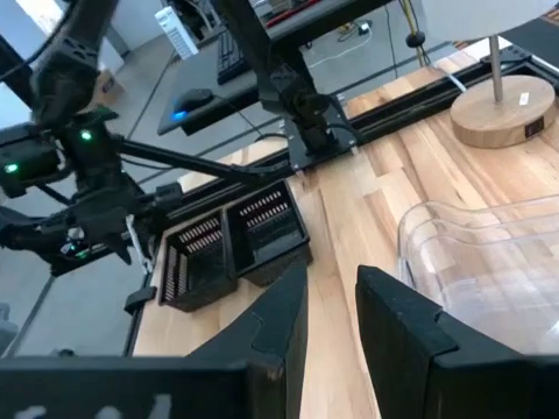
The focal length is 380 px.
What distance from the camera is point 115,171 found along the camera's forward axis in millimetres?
494

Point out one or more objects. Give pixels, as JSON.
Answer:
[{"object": "clear baskets", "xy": [536, 268]}]

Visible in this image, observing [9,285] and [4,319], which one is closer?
[4,319]

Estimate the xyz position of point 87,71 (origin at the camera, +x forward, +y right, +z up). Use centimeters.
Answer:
(43.8, -21.7, 15.7)

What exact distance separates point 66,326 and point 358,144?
206.6 cm

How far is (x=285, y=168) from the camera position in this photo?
0.710 metres

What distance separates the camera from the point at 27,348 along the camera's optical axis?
211.0 centimetres

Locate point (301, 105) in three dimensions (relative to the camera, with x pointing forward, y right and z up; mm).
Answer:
(623, 37, 173)

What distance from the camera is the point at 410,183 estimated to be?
55.9 cm

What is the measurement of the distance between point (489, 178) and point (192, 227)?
18.54 inches

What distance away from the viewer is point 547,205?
427 mm

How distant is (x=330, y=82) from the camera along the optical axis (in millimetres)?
2947

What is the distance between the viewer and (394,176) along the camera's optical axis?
1.921 feet

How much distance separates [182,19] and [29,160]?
11.668ft

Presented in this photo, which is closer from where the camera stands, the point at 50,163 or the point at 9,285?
the point at 50,163

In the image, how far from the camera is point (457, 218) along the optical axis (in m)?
0.475

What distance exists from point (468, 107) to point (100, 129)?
0.531 metres
